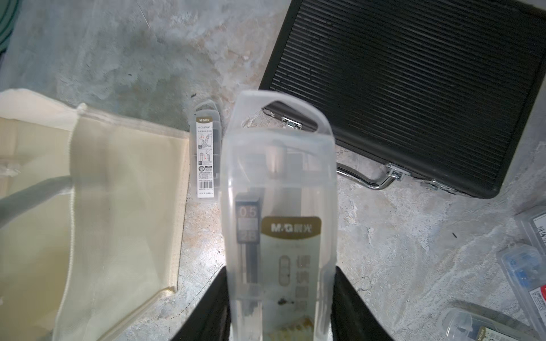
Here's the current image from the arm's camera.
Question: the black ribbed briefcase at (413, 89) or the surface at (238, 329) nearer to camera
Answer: the surface at (238, 329)

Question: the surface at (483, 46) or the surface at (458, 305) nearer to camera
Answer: the surface at (483, 46)

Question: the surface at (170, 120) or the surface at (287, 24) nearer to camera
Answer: the surface at (287, 24)

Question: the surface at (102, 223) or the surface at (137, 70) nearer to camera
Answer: the surface at (102, 223)

